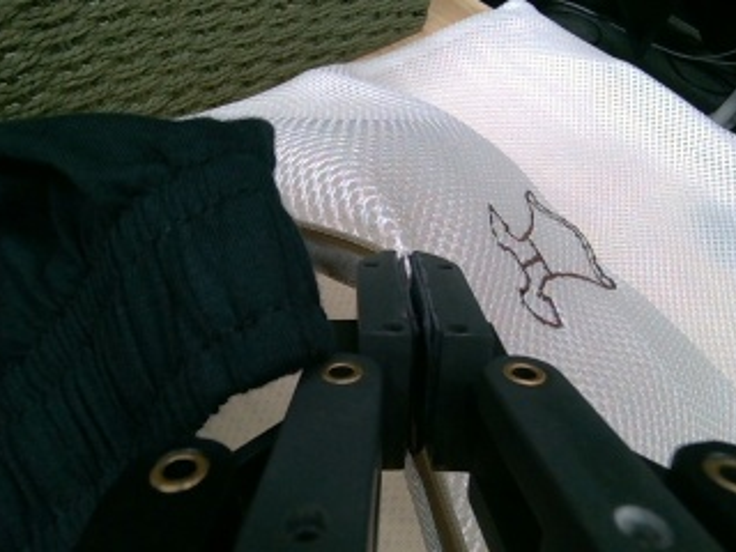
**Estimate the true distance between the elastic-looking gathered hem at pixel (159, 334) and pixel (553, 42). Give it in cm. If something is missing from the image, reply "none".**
37.8 centimeters

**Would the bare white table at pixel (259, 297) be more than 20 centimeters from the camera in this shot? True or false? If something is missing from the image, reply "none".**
none

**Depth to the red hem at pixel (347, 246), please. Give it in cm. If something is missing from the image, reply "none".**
none

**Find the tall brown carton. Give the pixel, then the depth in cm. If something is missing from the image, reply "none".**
none

